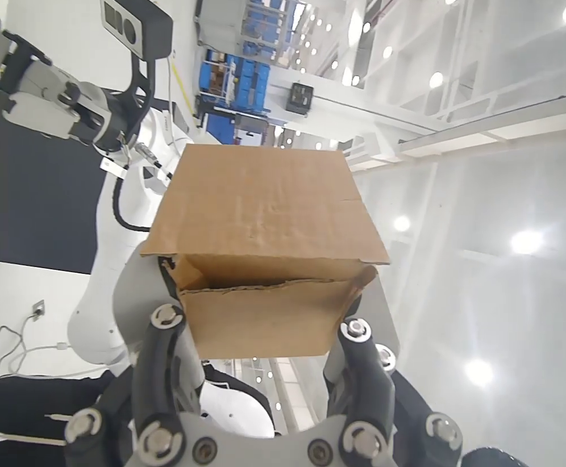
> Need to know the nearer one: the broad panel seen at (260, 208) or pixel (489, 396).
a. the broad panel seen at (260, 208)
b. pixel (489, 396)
a.
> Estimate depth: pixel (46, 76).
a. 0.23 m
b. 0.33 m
a.
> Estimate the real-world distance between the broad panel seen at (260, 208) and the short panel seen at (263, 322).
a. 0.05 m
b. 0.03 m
a.
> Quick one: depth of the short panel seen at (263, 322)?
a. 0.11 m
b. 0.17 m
a.
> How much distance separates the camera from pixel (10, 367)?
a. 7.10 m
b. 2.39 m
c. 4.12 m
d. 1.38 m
d.
